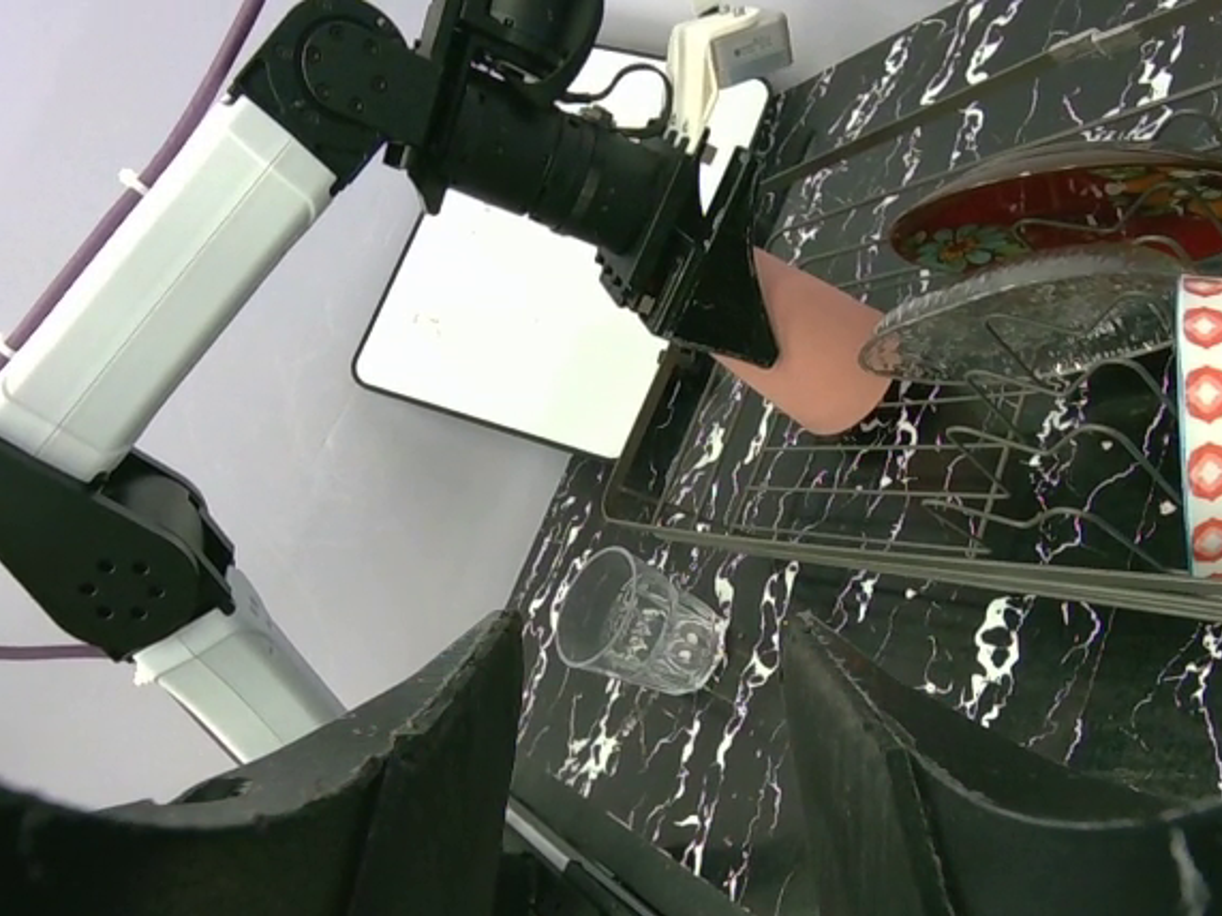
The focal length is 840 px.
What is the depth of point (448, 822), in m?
0.099
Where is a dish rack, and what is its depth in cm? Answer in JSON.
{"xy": [1024, 482], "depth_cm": 44.4}
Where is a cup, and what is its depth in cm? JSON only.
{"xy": [630, 626], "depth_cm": 54.9}
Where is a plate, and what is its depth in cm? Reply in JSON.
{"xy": [1043, 315], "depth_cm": 34.8}
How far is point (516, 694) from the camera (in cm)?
14.4
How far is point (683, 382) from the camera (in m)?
0.764
